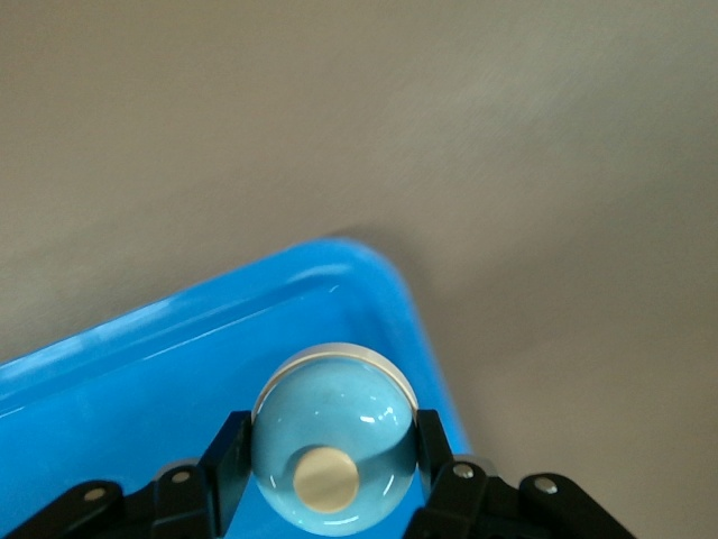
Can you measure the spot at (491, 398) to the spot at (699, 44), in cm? 20.7 cm
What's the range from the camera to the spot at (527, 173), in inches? 8.6 in
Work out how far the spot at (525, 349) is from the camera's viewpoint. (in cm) 22.9 cm
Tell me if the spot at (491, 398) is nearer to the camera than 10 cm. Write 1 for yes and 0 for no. 0
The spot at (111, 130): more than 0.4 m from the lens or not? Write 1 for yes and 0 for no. 0
